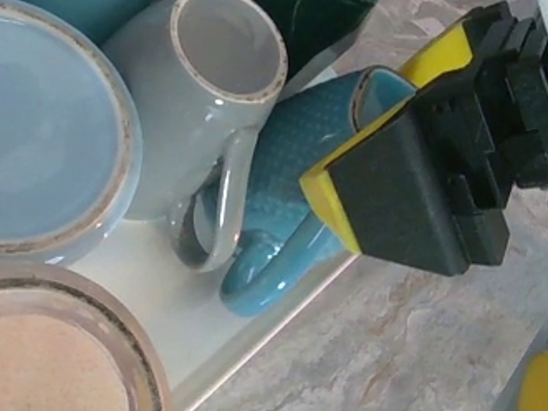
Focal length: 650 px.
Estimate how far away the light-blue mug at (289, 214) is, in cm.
29.4
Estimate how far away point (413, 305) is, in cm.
38.0
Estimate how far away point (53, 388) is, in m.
0.158
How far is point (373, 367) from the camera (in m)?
0.350
